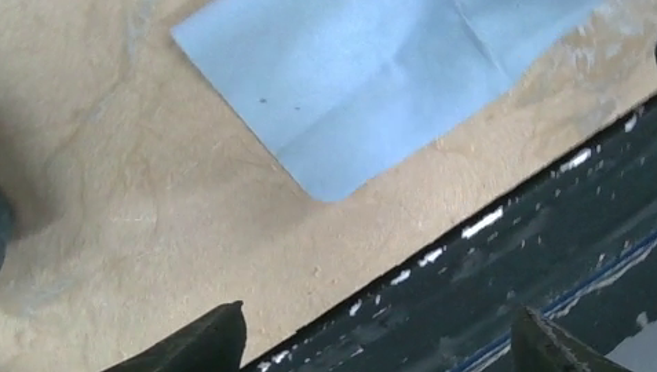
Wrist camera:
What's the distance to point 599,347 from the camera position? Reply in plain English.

About 262 millimeters.

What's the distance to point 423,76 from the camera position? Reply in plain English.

About 188 millimeters.

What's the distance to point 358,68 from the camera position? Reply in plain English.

About 182 millimeters.

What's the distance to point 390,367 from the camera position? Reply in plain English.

About 238 millimeters.

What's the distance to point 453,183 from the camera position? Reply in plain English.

About 210 millimeters.

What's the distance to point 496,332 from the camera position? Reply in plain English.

About 245 millimeters.

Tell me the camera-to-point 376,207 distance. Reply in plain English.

It's roughly 206 millimeters from the lens.

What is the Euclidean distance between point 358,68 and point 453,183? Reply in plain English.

Straight line: 57 millimeters.

